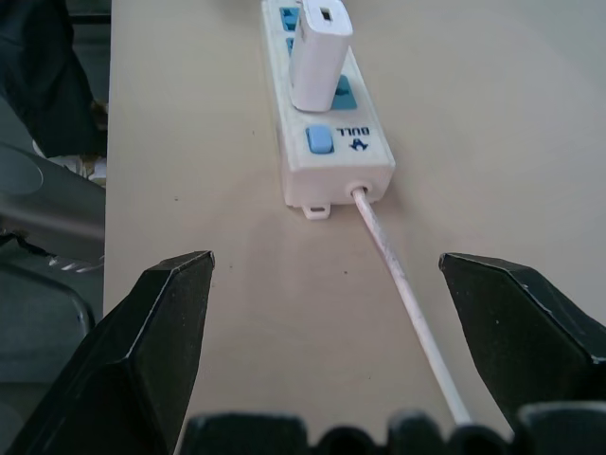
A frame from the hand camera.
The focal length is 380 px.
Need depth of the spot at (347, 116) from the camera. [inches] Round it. 8
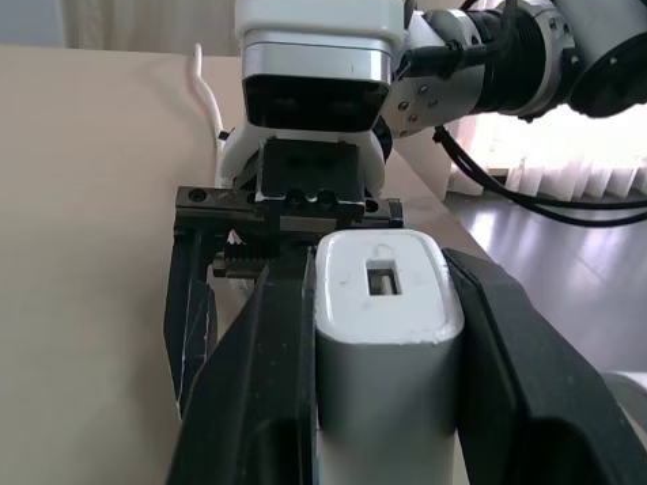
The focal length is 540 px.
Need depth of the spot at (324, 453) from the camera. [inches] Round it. 3
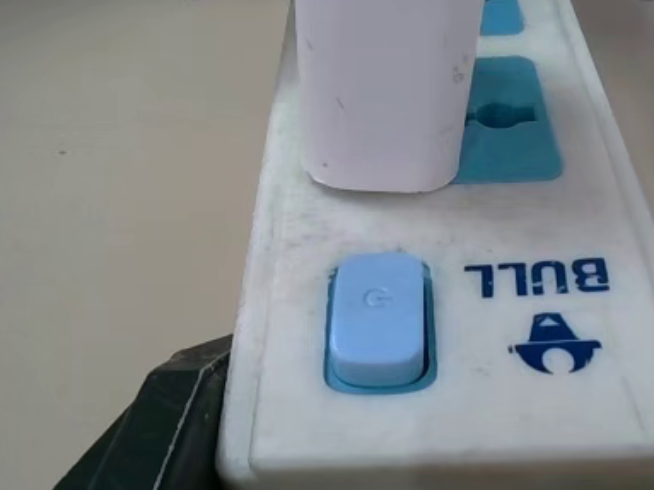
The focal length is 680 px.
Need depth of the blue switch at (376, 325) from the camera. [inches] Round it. 3
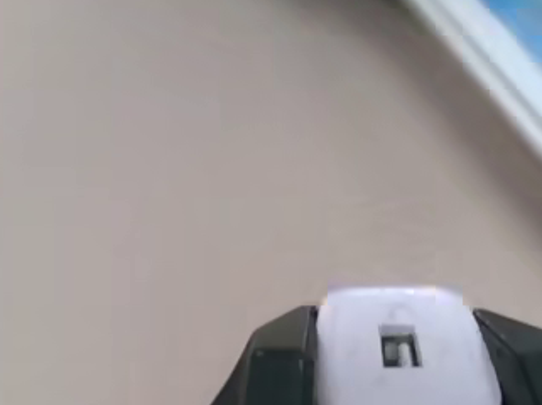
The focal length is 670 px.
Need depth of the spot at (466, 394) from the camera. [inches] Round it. 3
